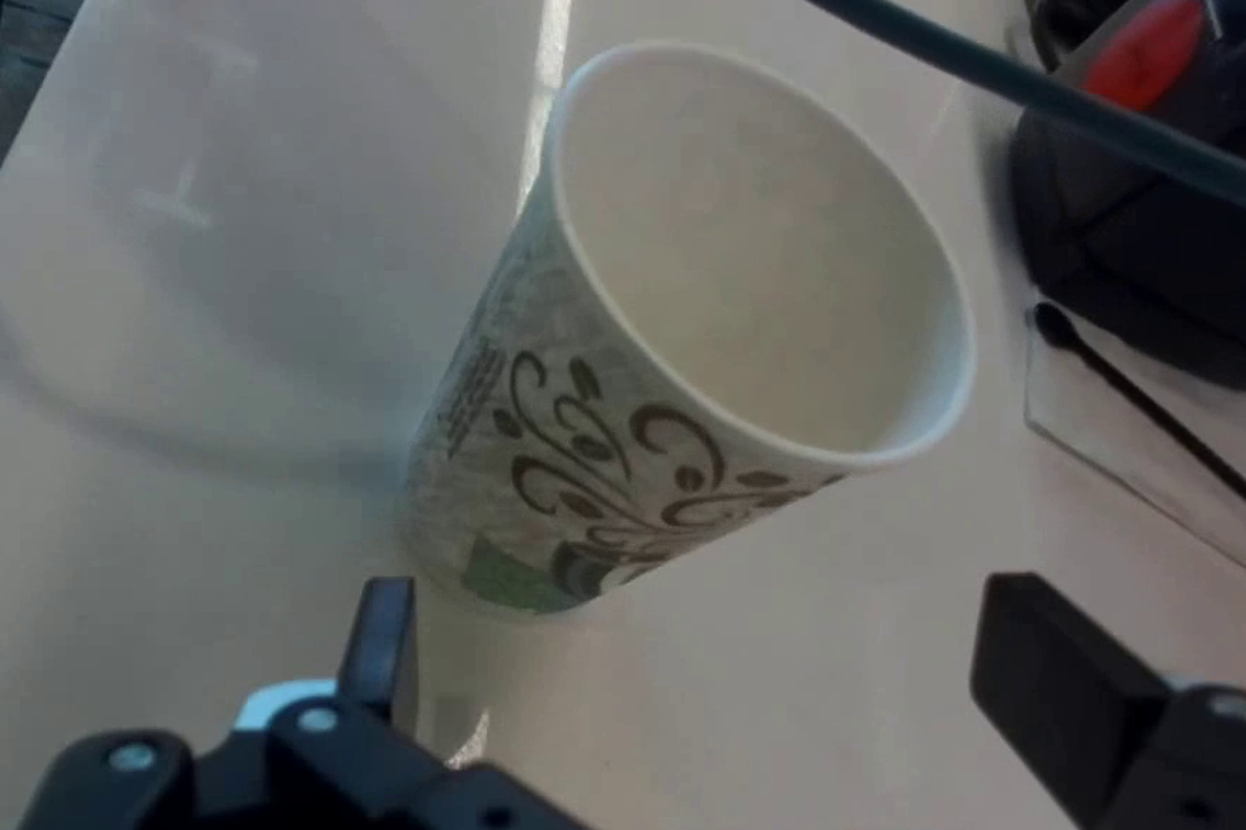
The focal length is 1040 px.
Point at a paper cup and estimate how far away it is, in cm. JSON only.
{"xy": [571, 471], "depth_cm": 18.7}
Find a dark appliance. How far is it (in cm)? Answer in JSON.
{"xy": [1196, 229], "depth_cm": 39.0}
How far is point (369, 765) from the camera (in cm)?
10.7
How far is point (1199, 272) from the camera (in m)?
0.405
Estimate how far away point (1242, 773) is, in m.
0.098
